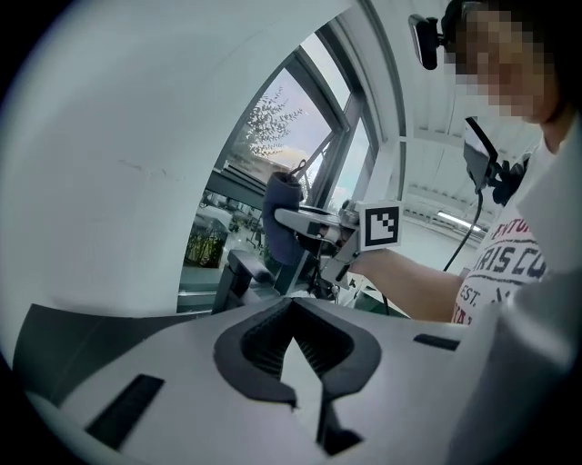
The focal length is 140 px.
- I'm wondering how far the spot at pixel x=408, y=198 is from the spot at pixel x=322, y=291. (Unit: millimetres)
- 3279 millimetres
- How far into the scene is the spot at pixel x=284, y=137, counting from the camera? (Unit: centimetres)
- 64.9 centimetres
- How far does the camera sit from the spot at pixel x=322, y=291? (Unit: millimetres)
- 1272 millimetres
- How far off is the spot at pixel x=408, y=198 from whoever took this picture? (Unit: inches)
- 107.9 inches
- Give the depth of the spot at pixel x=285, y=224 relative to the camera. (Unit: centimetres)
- 20.8 centimetres
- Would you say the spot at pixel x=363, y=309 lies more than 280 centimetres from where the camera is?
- nope
